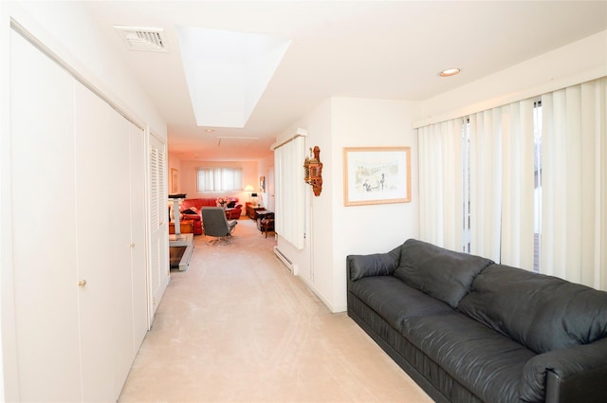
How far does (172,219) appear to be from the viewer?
8.44m

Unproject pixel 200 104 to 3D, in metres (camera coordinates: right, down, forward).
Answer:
(-1.41, -1.33, 4.18)

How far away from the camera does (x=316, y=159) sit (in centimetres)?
370

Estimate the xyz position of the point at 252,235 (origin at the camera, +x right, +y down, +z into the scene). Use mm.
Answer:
(-1388, 934, 8336)

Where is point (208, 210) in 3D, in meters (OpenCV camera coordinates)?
(-2.23, 0.22, 7.12)

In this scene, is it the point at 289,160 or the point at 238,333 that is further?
the point at 289,160

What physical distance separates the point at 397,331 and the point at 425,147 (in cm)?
212

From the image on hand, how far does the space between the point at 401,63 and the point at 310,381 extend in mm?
2532

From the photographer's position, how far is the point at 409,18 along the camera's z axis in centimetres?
175

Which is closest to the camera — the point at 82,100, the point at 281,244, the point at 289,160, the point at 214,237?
the point at 82,100

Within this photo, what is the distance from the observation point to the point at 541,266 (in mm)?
2352

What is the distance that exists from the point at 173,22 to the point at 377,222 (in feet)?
9.00

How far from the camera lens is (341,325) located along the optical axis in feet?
10.2

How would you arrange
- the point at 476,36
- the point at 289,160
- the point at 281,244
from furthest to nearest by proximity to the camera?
the point at 281,244 > the point at 289,160 > the point at 476,36

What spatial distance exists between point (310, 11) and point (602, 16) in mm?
1727

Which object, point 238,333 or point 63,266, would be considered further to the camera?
point 238,333

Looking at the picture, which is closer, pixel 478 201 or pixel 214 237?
pixel 478 201

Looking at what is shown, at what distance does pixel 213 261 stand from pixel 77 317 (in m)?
4.27

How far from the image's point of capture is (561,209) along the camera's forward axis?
2.22m

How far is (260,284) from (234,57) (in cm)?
304

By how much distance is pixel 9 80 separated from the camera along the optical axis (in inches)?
38.9

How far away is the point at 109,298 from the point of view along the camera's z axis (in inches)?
76.0

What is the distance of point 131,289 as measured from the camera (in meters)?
2.43
